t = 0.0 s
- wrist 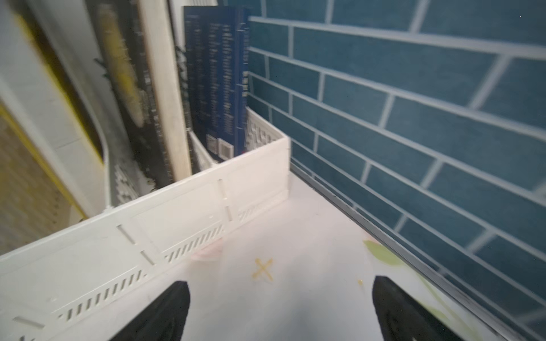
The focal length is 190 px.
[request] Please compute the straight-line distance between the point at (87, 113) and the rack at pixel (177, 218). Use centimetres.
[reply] Approximately 12.7 cm.
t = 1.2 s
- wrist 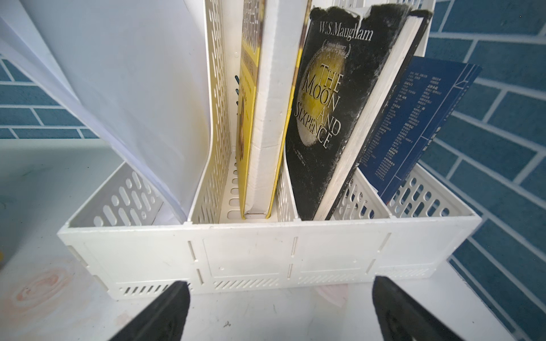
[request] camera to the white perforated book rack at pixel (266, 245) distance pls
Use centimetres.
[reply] Approximately 15.5 cm.
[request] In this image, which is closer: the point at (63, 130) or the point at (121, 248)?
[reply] The point at (121, 248).
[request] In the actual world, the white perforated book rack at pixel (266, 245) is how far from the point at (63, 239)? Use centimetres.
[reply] Approximately 14.2 cm.
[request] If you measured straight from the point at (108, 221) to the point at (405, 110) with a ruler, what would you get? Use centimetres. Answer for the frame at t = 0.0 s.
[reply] Approximately 28.3 cm.
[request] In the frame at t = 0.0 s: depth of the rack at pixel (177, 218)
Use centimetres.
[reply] Approximately 17.5 cm.
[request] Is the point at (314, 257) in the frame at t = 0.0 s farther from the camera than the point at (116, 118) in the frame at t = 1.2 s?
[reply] Yes.
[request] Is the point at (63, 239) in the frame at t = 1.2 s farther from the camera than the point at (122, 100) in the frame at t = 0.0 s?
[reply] No.
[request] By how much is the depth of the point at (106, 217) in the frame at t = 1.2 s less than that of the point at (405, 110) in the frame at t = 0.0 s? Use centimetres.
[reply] 3.4 cm.
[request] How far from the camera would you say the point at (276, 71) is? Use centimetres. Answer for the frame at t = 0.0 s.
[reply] Approximately 32.0 cm.
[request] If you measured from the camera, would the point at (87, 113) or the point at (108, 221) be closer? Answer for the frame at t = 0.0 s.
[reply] The point at (108, 221).
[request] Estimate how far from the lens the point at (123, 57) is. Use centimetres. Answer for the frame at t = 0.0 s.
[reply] Approximately 19.0 cm.
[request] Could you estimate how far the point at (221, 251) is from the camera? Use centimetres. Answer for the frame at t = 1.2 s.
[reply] Approximately 15.4 cm.
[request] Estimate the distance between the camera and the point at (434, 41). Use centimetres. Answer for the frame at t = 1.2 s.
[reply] Approximately 29.4 cm.
